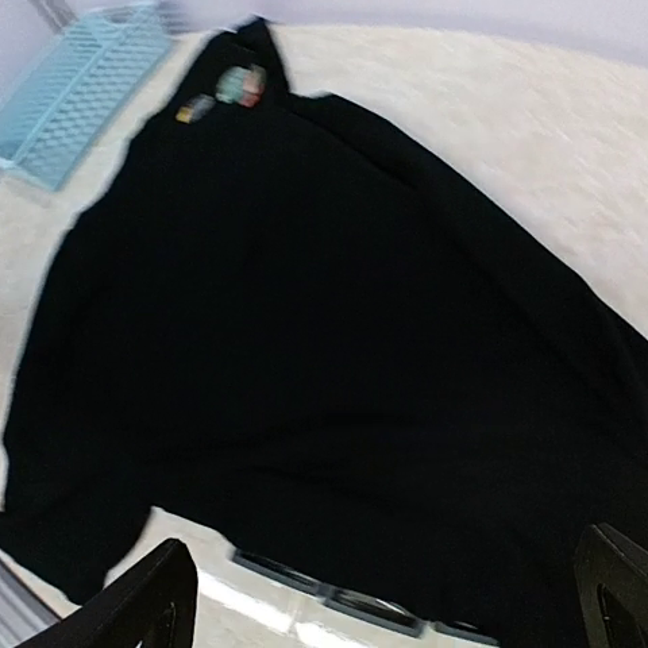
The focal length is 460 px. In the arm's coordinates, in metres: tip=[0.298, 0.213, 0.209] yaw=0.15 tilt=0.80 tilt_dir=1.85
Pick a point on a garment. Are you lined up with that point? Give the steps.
Garment: pixel (299, 344)
Spot straight below the gripper: (420, 515)
Gap right in the picture ~ -0.077 m
Gap up in the picture ~ 0.112 m
Picture right, in the arm's axes = (cos(yaw), sin(yaw)) = (cos(0.15), sin(0.15)) = (0.989, 0.149)
Picture up, in the arm's axes = (-sin(yaw), cos(yaw)) = (-0.149, 0.989)
Move = gap right * picture right + gap up * picture up = -0.077 * (0.989, 0.149) + 0.112 * (-0.149, 0.989) = (-0.093, 0.099) m
Target = tip + move = (0.298, 0.213) + (-0.093, 0.099) = (0.205, 0.312) m
Distance to move = sqrt((-0.093)**2 + 0.099**2) = 0.136 m
Lined up (within 0.02 m)? 0.136 >= 0.02, so no
